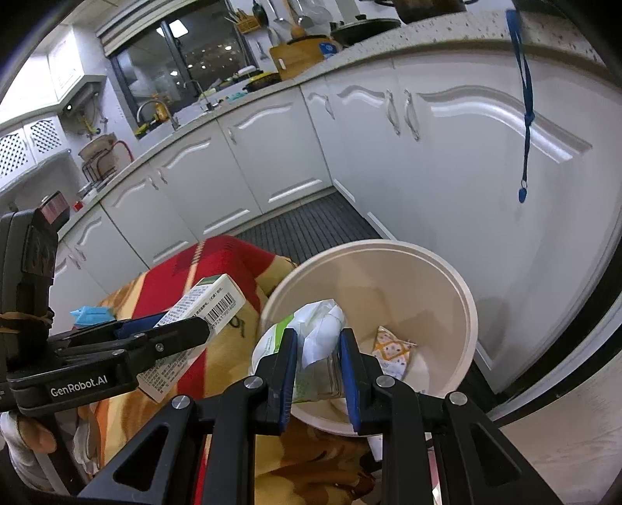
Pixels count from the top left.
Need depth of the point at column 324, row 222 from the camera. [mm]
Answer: ~1241 millimetres
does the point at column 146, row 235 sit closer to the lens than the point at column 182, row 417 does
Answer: No
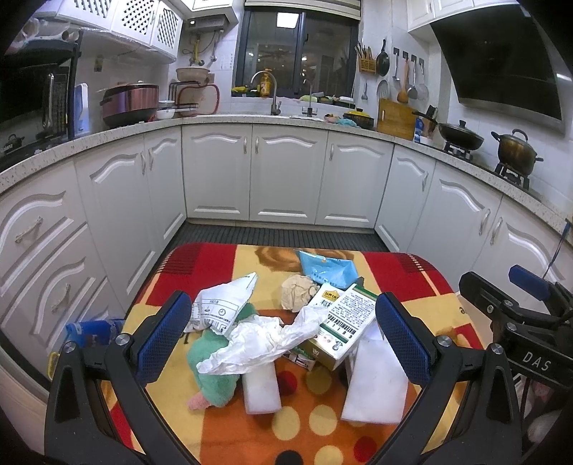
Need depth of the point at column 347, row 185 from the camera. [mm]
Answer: ~1409 millimetres
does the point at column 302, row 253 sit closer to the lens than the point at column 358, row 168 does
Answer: Yes
